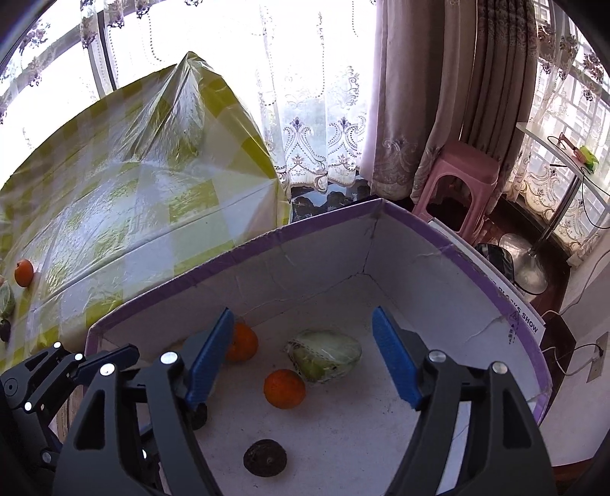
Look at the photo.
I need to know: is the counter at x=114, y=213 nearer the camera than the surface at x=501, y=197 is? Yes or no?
Yes.
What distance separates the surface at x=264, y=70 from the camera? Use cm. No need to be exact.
61 cm.
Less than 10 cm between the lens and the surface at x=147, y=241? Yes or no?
No.
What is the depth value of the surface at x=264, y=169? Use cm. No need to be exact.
23 cm.
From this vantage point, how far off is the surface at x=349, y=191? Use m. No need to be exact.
1.18 m.
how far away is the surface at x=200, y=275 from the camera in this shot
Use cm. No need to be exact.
17 cm.
